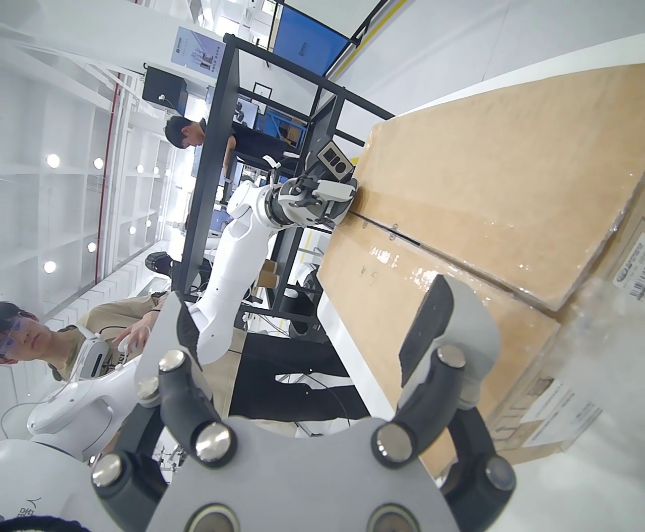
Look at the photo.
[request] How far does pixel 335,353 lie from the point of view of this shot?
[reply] 1085 mm
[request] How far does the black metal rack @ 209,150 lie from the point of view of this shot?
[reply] 711 mm
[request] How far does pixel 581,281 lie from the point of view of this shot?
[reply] 98 mm
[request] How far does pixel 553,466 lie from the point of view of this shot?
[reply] 199 mm
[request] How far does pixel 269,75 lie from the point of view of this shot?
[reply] 3198 mm
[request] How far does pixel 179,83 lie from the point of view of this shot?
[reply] 3076 mm
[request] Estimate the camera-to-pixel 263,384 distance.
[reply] 934 mm
